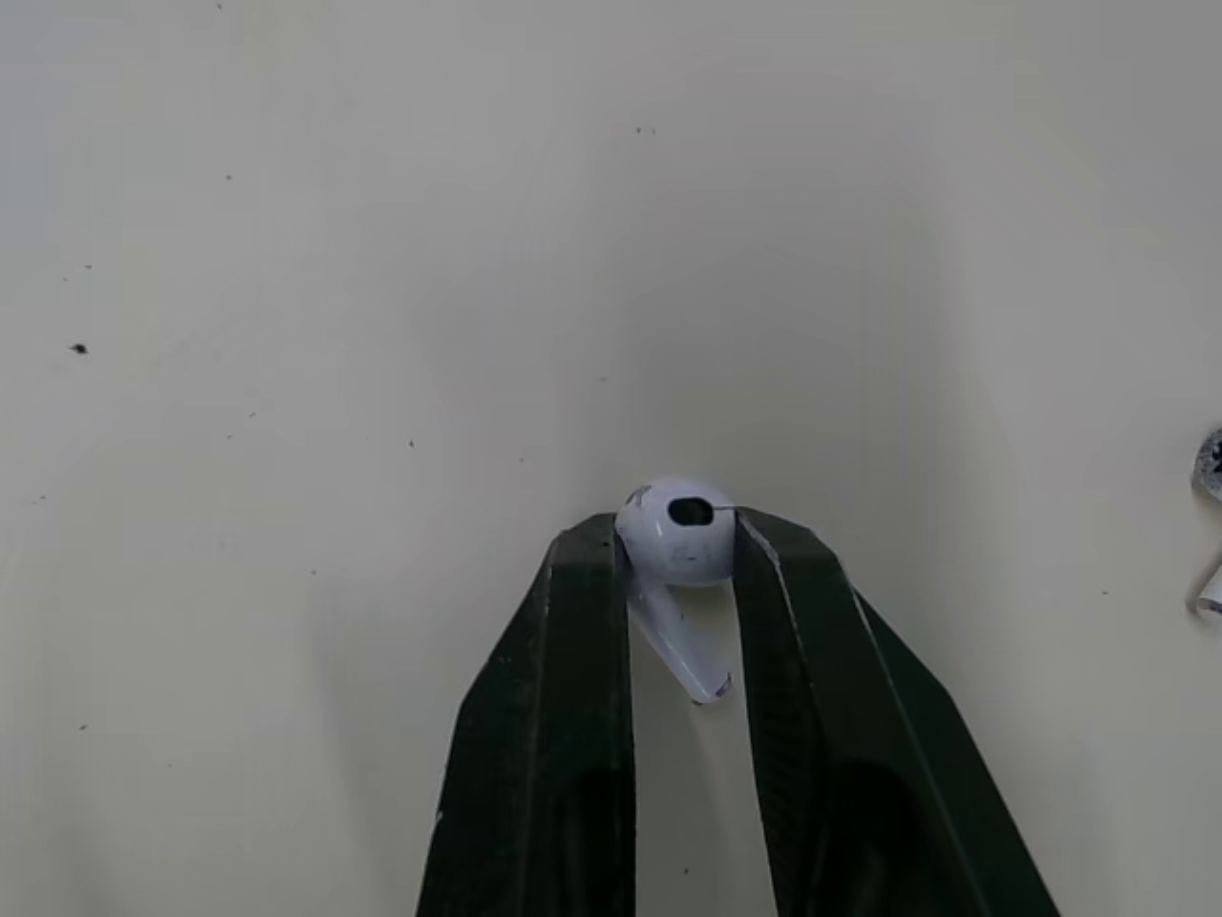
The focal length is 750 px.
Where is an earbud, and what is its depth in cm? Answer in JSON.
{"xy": [676, 524], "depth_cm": 9.1}
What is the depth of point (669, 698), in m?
0.101
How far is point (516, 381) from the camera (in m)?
0.108
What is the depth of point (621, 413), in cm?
11.0
